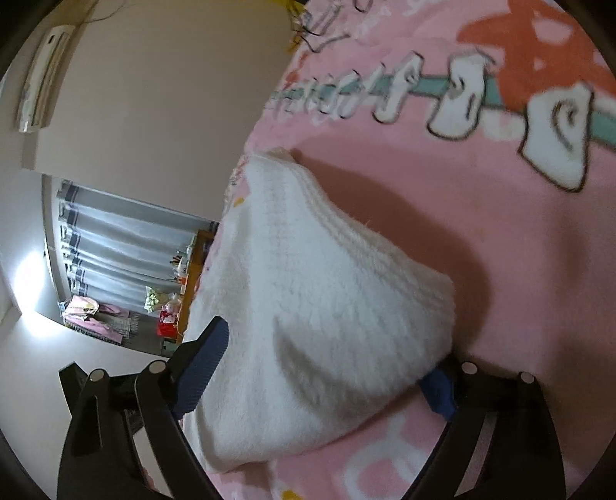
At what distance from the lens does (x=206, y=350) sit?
0.09 m

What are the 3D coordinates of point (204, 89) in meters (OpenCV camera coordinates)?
(-0.619, -0.990, 1.067)

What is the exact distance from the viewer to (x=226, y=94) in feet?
3.69

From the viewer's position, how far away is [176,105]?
1.06m

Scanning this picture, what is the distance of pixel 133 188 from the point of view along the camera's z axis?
48.98 inches

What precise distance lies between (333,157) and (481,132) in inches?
4.81

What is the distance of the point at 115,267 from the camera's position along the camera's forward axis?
1962 millimetres

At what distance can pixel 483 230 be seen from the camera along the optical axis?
6.7 centimetres

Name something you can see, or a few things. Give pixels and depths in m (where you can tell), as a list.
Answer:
- wall air conditioner (41, 77)
- bedspread (481, 200): 0.068 m
- garment (327, 308)

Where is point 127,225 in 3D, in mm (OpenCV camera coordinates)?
(-1739, -282, 1789)

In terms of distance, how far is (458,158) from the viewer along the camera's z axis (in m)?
0.08

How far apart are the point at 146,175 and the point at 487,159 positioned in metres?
1.70

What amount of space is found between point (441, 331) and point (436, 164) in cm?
7.2

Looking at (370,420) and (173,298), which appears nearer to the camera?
(370,420)

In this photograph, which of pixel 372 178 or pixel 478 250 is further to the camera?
pixel 372 178

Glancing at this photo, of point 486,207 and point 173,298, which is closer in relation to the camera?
point 486,207

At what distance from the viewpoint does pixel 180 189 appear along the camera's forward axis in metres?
1.37

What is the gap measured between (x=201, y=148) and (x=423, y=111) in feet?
4.92
